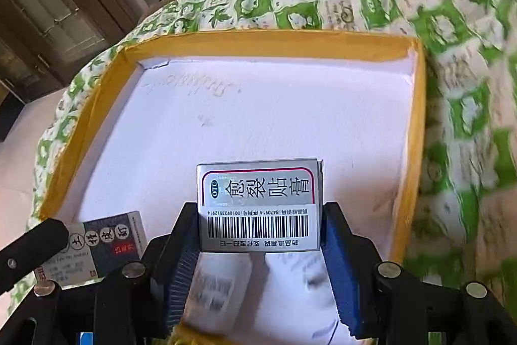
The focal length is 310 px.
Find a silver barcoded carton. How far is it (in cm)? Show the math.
Location: (259, 205)
Edges: (198, 209), (321, 204)
Size in pixels = sqrt((321 - 198)**2 + (209 - 204)**2) = 123 px
Actual size ~ 4.6 cm
Distance from the camera = focal length * actual size / size in pixels = 310 * 4.6 / 123 = 11.6 cm
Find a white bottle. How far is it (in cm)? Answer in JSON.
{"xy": [217, 288], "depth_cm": 17.1}
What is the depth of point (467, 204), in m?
0.16
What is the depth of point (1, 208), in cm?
143.2
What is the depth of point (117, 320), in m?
0.06
